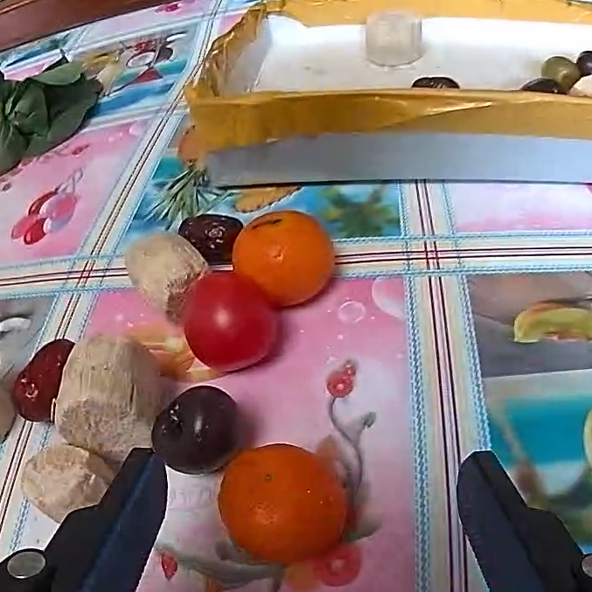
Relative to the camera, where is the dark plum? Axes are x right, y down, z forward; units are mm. -30, 30, 139
